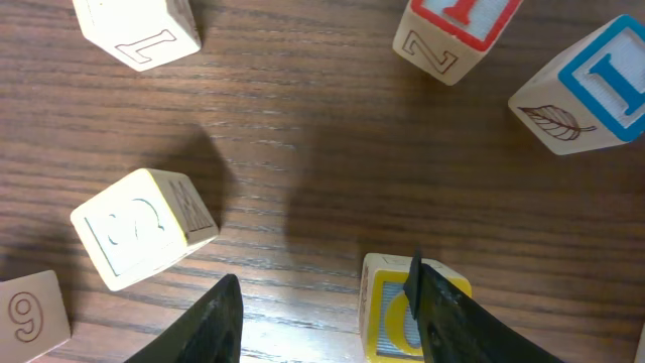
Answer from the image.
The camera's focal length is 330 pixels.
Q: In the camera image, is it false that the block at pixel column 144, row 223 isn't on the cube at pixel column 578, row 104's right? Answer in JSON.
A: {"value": "no"}
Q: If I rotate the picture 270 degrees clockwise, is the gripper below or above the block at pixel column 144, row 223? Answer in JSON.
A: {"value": "above"}
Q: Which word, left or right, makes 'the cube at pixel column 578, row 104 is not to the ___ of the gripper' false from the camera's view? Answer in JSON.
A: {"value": "right"}
